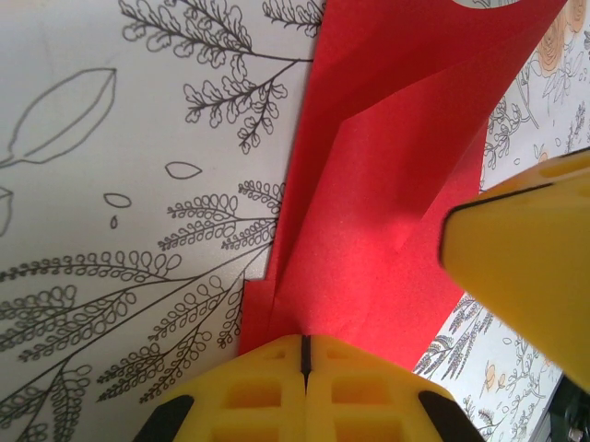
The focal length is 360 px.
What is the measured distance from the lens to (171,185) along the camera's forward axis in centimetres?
6.9

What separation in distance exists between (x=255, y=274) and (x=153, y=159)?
0.112 ft

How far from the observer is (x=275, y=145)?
8.2cm

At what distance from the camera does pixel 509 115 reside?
159 millimetres

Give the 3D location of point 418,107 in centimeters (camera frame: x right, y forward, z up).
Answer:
(3.7, 11.0, 3.5)

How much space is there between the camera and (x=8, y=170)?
5.3 cm

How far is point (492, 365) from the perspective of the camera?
0.19m

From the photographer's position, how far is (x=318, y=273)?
0.307 feet

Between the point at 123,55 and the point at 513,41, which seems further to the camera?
the point at 513,41

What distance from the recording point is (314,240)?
92mm

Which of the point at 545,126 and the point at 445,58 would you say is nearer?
the point at 445,58

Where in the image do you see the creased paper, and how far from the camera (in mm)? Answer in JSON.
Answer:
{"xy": [378, 184], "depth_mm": 104}

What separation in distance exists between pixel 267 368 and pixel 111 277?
0.04m

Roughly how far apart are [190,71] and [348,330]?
0.08 meters

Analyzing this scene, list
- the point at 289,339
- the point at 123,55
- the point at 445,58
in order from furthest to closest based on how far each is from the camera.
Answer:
the point at 445,58 > the point at 289,339 > the point at 123,55

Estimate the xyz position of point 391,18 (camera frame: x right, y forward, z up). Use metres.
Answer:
(0.026, 0.099, 0.056)

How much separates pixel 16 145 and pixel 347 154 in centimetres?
6.9

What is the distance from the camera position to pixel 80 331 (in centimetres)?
6.2
